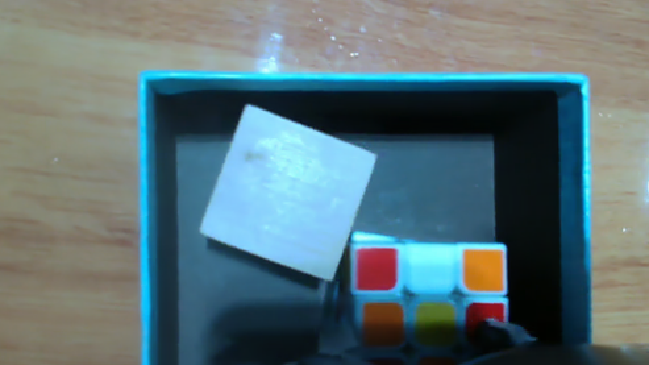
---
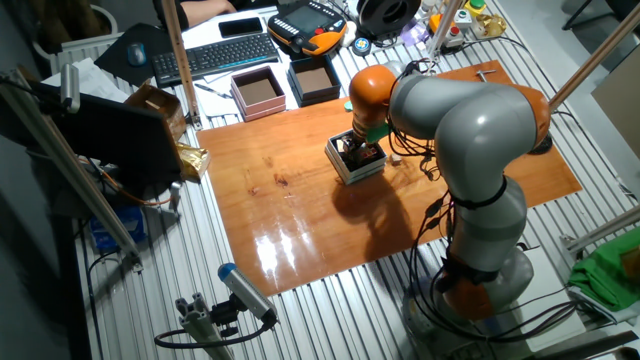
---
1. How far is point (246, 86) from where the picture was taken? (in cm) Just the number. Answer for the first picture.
20.5
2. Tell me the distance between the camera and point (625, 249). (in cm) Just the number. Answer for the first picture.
27.8
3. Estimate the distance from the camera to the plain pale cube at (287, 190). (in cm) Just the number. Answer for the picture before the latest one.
20.3
